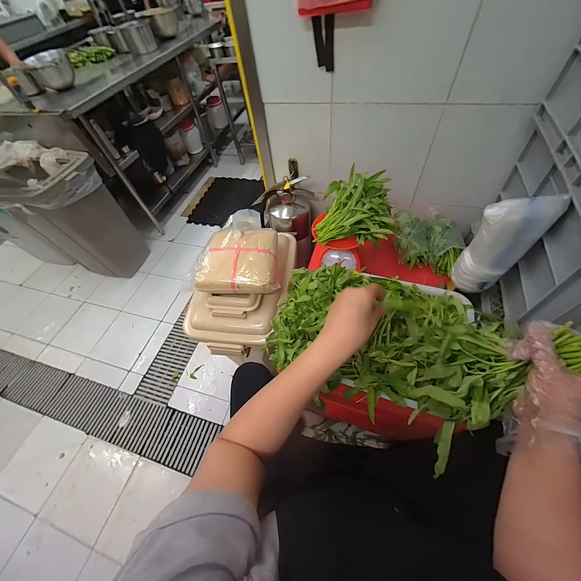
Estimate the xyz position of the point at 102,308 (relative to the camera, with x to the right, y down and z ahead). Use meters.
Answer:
(-1.234, 0.118, 1.624)

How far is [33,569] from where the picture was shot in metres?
0.952

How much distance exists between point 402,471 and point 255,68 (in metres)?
1.092

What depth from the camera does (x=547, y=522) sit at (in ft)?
0.956

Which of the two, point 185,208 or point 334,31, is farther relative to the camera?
point 185,208

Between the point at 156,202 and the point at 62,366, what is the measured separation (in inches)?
50.33

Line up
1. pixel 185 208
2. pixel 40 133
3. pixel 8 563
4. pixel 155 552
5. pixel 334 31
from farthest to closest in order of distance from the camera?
1. pixel 185 208
2. pixel 40 133
3. pixel 8 563
4. pixel 334 31
5. pixel 155 552

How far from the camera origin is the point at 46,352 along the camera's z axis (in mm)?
1520

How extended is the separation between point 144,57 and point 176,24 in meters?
0.462

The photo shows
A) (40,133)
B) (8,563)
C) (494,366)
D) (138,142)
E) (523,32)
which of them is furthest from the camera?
(138,142)

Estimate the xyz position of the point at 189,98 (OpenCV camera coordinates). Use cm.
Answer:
(-84.0, -159.5, 205.2)

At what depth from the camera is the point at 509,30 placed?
0.516 m

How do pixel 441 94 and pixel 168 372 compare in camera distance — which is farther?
pixel 168 372

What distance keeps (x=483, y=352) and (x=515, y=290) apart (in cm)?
32.3

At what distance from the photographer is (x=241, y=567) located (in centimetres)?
20.8

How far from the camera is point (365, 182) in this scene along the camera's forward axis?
0.675 metres

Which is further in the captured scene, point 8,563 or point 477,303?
point 8,563

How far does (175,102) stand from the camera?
2.023 m

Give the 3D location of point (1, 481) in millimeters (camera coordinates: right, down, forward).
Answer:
(-1325, 876, 1132)

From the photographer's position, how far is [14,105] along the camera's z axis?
1419 millimetres

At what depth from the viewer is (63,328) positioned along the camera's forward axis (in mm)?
1601

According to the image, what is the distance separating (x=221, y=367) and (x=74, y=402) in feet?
2.637

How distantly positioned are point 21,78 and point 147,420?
6.173 ft
